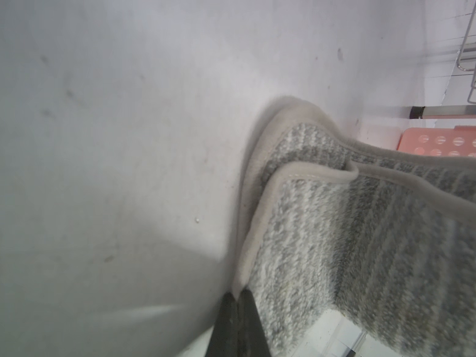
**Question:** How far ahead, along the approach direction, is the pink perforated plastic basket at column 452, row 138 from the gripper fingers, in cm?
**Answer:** 15.5 cm

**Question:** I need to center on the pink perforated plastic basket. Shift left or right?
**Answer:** right

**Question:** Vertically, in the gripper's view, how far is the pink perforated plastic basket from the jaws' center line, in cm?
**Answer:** up 2.9 cm

